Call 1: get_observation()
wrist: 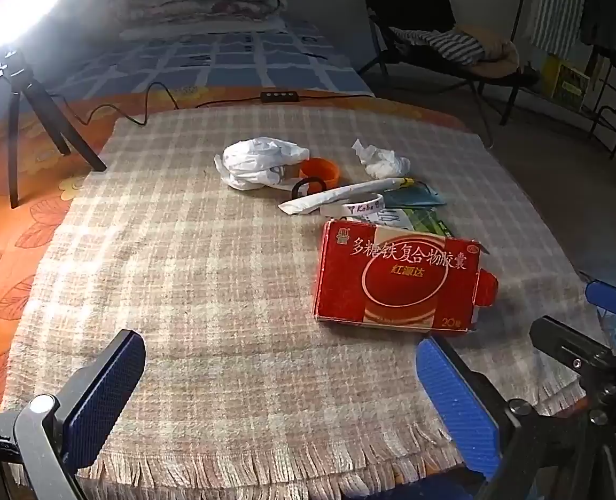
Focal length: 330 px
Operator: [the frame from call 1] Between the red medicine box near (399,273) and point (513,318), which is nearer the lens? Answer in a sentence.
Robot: In the depth comparison of point (513,318) and the red medicine box near (399,273), the closer one is the red medicine box near (399,273).
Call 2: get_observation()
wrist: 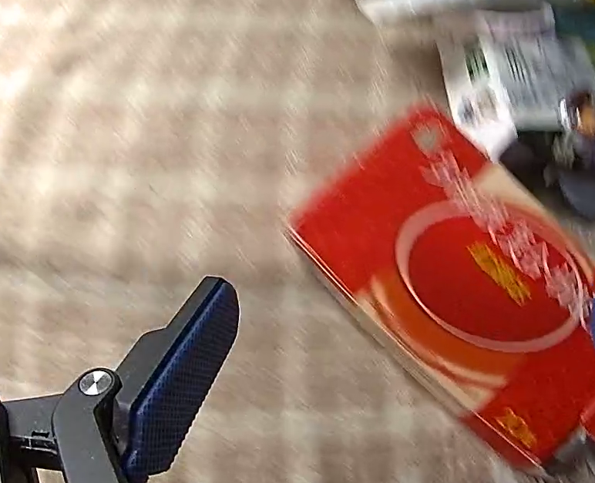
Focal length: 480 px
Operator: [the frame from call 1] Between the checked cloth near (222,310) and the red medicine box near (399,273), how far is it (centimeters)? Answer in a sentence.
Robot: From the red medicine box near (399,273) to the checked cloth near (222,310) it is 15.1 cm.
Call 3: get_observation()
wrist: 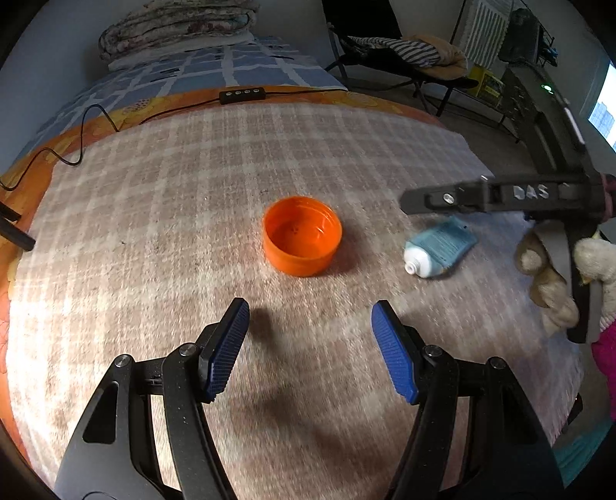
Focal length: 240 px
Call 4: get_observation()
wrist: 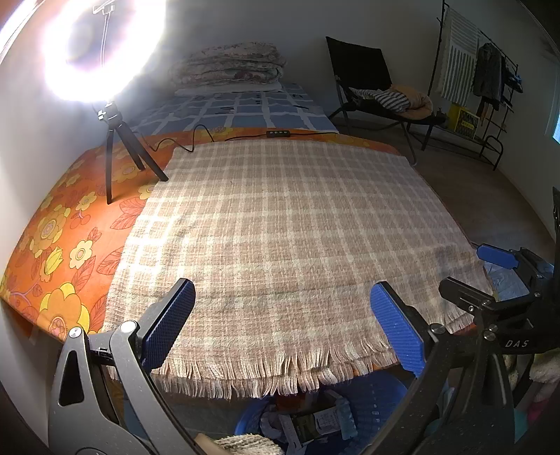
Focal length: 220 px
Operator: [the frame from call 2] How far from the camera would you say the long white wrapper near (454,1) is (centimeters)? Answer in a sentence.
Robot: The z-distance from the camera to the long white wrapper near (454,1) is 20.8 cm.
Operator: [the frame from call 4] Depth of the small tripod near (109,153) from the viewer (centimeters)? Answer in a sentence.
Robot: The small tripod near (109,153) is at a depth of 30.4 cm.
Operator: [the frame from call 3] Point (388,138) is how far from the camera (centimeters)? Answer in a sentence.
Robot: The camera is separated from point (388,138) by 26.9 cm.
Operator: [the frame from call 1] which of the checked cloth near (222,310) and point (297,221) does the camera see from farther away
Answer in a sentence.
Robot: Comparing how far the checked cloth near (222,310) and point (297,221) are from the camera, the farther is point (297,221).
